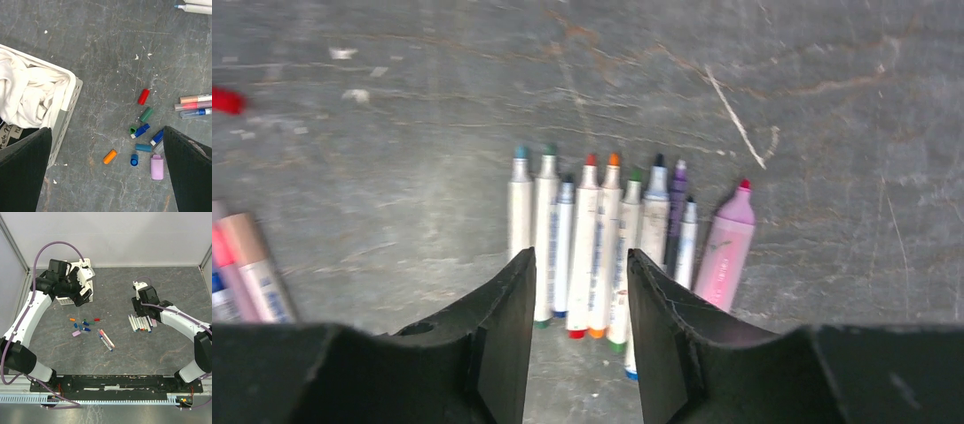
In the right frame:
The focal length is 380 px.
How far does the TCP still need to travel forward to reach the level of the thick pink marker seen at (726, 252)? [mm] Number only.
42

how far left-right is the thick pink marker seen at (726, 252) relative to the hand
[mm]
right by 83

